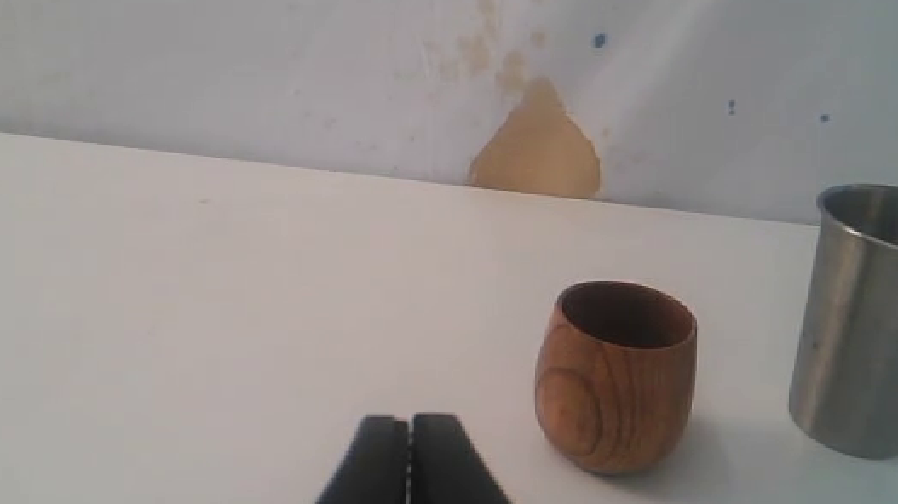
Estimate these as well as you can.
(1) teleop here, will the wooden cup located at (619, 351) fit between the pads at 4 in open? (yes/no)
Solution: yes
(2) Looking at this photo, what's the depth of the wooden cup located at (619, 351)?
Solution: 12 in
